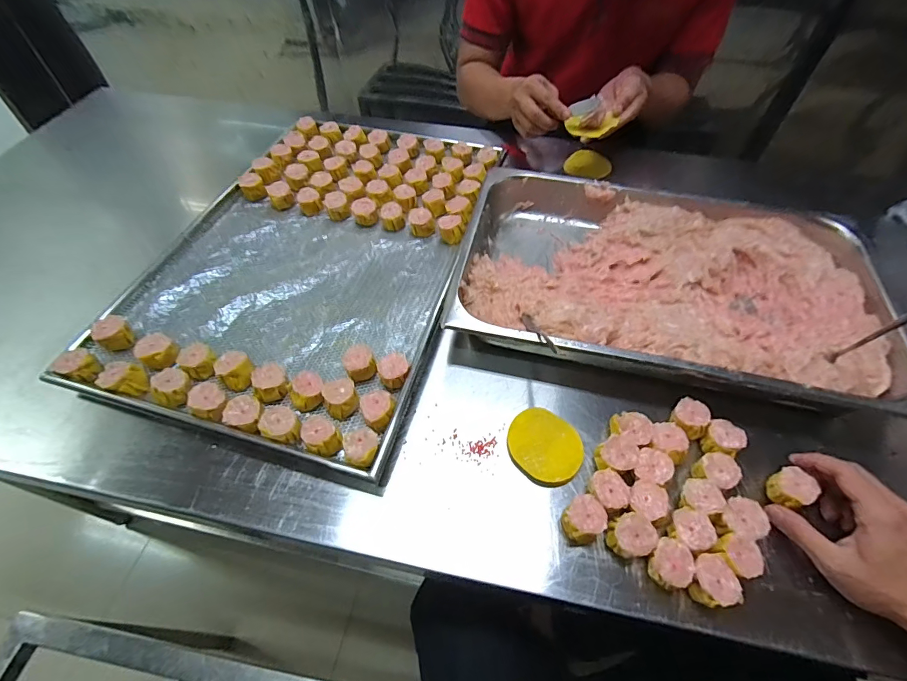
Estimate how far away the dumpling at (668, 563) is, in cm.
39.0
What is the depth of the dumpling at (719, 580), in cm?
38.1
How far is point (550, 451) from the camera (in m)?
0.46
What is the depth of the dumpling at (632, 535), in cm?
40.3
